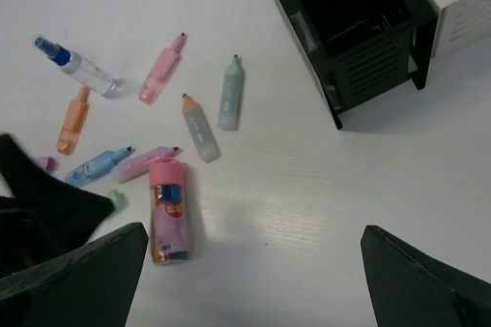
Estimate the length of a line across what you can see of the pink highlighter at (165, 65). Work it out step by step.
True size: about 11.4 cm
Opposite edges: (144, 102), (184, 33)
Size in the image = sqrt((184 - 144)^2 + (102 - 33)^2) = 80 px
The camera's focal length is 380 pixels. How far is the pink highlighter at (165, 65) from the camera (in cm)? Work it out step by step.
Depth = focal length * true size / size in the image = 380 * 11.4 / 80 = 54.1 cm
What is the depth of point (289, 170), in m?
0.45
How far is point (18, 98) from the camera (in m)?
0.62
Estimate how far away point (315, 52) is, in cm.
33.0
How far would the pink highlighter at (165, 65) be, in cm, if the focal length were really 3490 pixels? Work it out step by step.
Depth = focal length * true size / size in the image = 3490 * 11.4 / 80 = 497.3 cm
